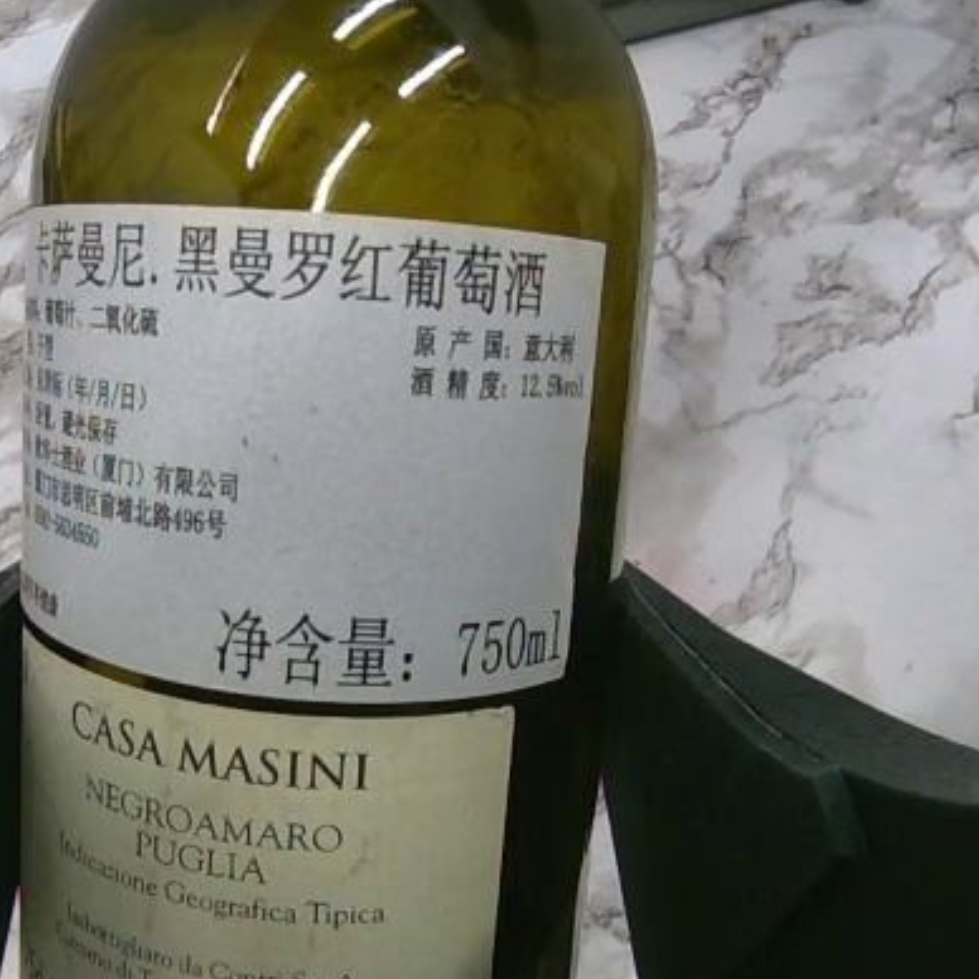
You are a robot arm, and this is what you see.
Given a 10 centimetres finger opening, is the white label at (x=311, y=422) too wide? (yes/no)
No
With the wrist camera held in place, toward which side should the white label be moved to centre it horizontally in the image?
right
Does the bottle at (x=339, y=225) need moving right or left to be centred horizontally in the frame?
right
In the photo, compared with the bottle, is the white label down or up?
down
